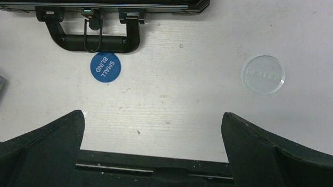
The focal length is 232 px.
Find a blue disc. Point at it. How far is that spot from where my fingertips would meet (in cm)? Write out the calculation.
Where the fingertips would meet: pixel (151, 116), depth ≈ 14.9 cm
Blue disc: pixel (105, 67), depth ≈ 36.2 cm
Forward = object depth − fingertip depth = 36.2 − 14.9 = 21.3 cm
Right of the fingertips ≈ -7.7 cm
Down from the fingertips ≈ -5.0 cm
Total distance = √(forward² + right² + down²) = √(21.3² + (-7.7)² + (-5.0)²) = 23.2 cm
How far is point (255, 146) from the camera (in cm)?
9.9
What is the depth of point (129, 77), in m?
0.362
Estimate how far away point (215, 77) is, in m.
0.345
